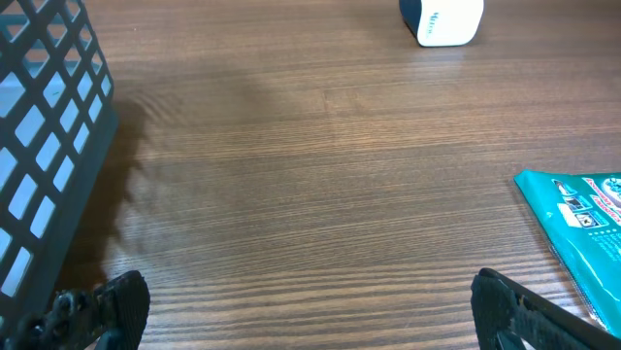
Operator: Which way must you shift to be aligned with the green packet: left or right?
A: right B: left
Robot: A
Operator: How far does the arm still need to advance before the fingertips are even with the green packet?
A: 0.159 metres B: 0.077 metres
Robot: A
